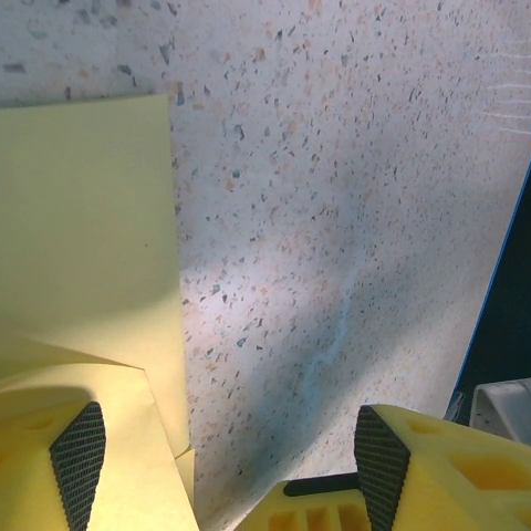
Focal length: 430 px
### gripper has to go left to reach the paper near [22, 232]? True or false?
true

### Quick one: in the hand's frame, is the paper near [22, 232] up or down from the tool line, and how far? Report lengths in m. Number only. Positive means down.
-0.044

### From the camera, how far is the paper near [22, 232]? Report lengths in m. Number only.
0.075

